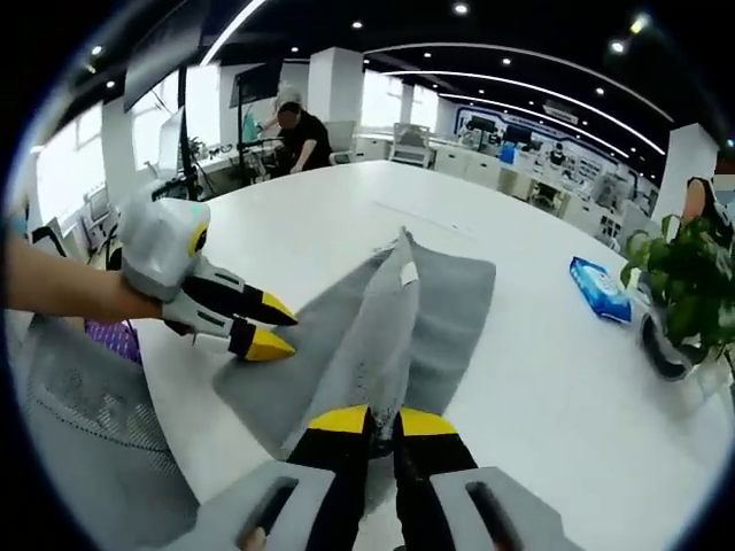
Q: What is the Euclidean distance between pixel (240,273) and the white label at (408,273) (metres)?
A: ~0.279 meters
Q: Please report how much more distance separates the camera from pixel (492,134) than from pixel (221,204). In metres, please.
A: Pixel (492,134) sits 3.692 meters further back.
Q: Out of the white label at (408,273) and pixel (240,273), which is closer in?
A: Going with the white label at (408,273).
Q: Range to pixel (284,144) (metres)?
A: The depth is 1.732 meters.
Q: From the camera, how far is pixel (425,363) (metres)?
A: Maybe 0.212 meters.
